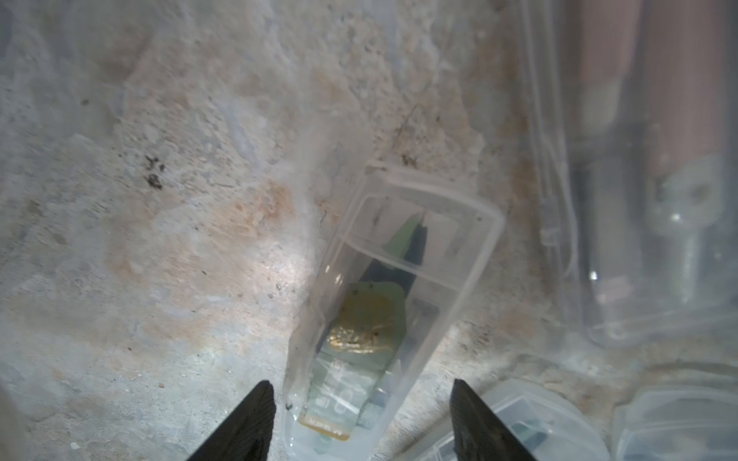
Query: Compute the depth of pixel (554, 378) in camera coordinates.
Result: About 10.3 cm
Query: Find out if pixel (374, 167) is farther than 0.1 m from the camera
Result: No
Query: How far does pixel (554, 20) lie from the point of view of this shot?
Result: About 6.4 cm
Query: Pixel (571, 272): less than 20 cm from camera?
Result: Yes
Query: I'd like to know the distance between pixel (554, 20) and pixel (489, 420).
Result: About 9.9 cm
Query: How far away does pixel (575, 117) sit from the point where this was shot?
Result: About 7.0 cm
